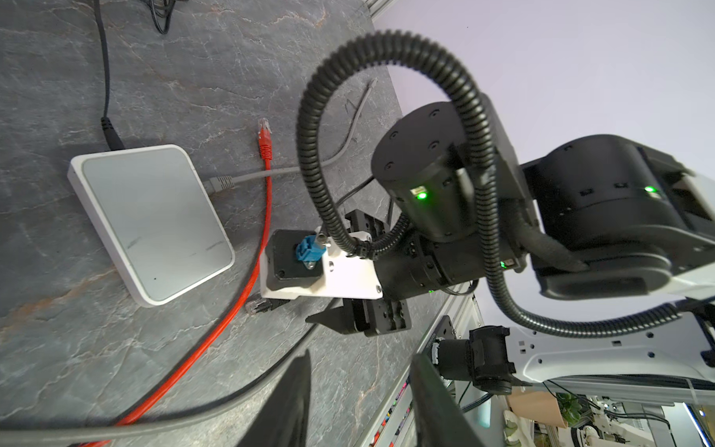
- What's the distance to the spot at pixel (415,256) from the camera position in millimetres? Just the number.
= 206
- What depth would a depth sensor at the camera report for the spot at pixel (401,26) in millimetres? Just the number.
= 705
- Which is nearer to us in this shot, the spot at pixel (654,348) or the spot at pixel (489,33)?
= spot at pixel (654,348)
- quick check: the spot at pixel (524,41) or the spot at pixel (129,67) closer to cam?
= spot at pixel (129,67)
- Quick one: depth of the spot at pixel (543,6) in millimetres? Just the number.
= 551
